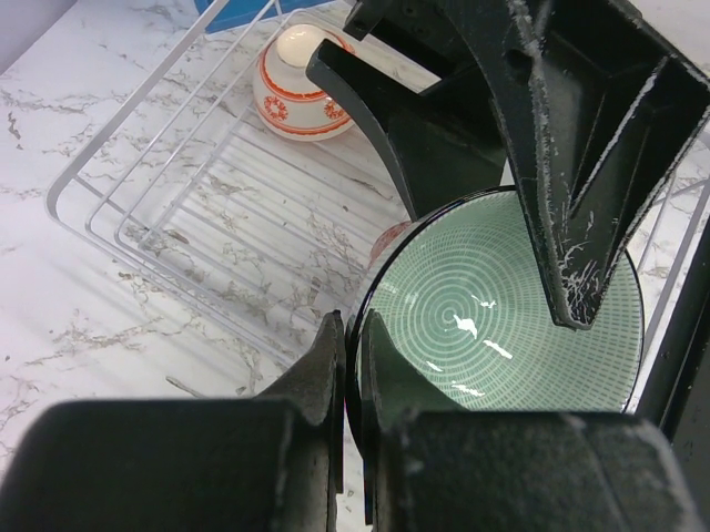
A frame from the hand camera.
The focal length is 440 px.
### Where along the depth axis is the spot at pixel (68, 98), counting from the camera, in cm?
Roughly 44.3 centimetres

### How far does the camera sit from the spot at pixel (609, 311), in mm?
Roughly 159 millimetres

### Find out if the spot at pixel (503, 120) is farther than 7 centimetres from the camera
Yep

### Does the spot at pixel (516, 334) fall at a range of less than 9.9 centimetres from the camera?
Nope

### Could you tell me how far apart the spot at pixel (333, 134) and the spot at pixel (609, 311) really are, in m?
Roughly 0.308 metres

